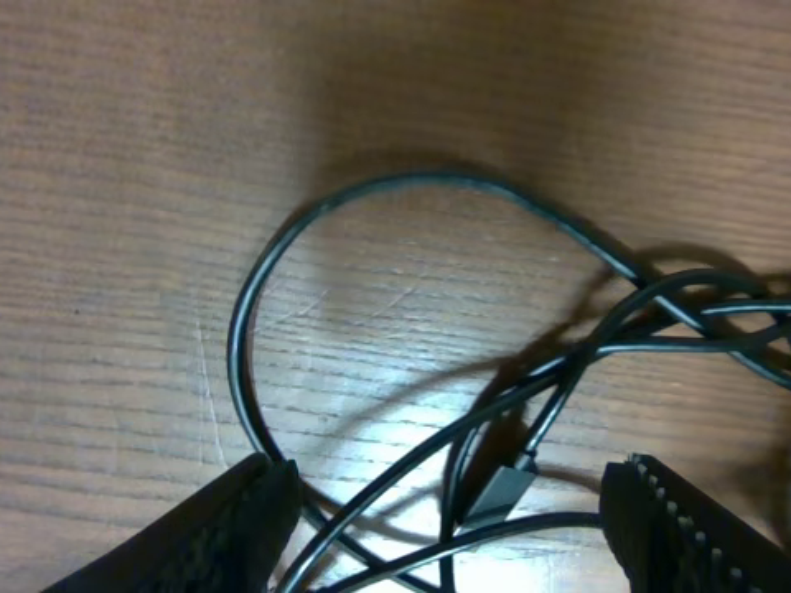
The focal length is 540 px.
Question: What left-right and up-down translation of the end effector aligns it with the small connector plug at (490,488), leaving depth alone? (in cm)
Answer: Right 1.2 cm / down 5.2 cm.

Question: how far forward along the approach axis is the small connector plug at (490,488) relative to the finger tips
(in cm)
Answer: 5.0 cm.

